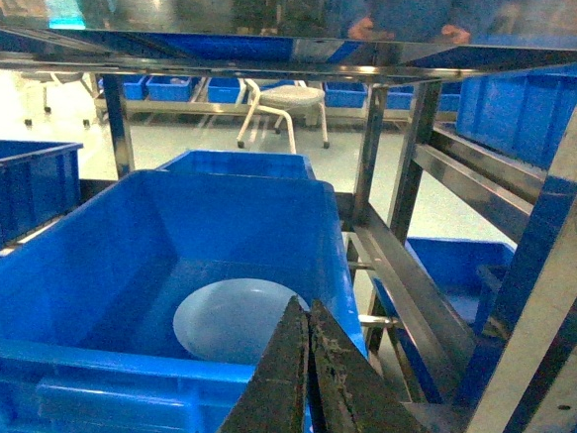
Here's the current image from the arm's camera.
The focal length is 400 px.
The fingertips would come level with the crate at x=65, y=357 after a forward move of 0.099 meters.
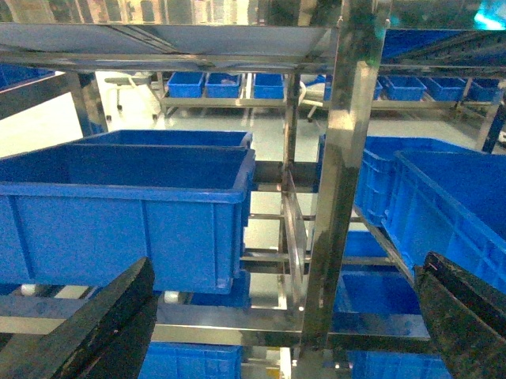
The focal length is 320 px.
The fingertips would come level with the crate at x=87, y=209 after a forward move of 0.303 meters.
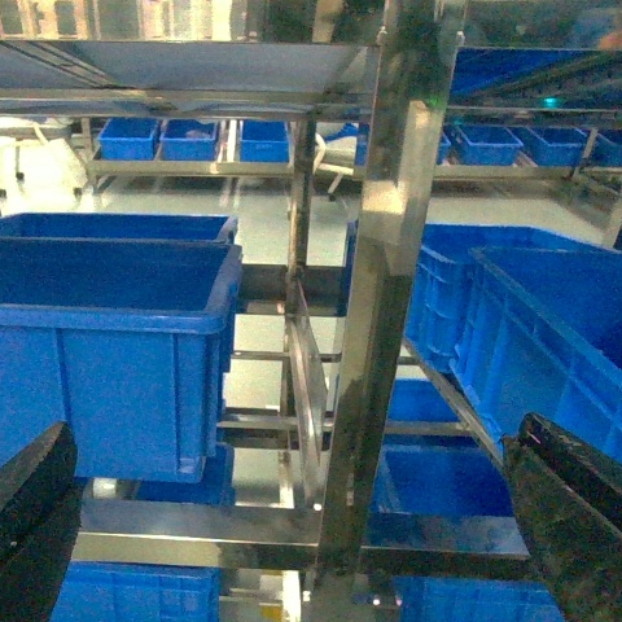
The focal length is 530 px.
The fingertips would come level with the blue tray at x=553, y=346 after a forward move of 0.294 meters.
